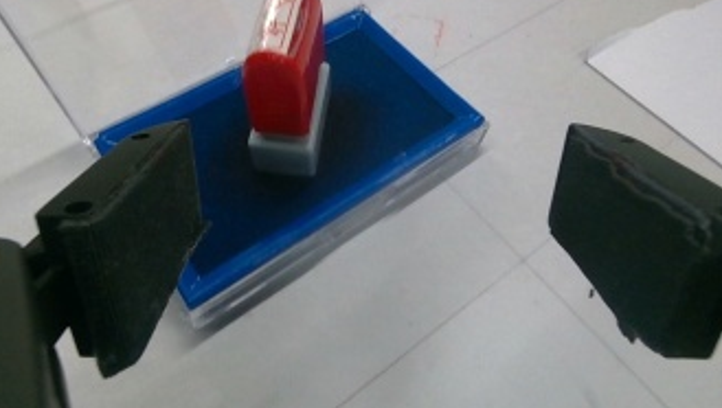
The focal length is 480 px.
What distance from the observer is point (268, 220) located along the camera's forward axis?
0.552 ft

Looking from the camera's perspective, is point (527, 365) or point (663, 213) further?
point (527, 365)

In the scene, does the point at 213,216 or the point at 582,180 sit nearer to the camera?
the point at 582,180

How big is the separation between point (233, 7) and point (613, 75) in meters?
0.183

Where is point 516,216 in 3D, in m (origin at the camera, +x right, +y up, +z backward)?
(0.061, -0.005, -0.191)

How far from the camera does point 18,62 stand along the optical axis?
219mm

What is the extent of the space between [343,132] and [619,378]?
0.427ft

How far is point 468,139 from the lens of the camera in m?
0.195

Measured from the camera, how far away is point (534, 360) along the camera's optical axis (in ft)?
0.534

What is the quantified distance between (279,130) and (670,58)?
0.202 meters

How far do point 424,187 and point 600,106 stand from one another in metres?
0.096

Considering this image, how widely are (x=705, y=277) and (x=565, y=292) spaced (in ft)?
0.358

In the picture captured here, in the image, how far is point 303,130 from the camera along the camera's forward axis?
0.161 m

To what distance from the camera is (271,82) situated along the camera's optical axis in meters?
0.143

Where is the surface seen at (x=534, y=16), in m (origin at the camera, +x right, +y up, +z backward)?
(0.091, 0.098, -0.250)

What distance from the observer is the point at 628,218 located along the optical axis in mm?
83

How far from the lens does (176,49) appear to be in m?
0.212

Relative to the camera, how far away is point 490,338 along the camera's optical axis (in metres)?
0.166

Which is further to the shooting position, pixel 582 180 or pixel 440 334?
pixel 440 334

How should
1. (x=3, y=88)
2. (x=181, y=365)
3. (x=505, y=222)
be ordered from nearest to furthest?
(x=181, y=365)
(x=505, y=222)
(x=3, y=88)

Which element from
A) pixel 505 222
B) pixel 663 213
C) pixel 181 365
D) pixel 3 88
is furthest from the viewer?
pixel 3 88

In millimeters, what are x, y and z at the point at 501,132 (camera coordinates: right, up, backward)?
(62, 31, -211)

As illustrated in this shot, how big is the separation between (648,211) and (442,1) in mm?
206
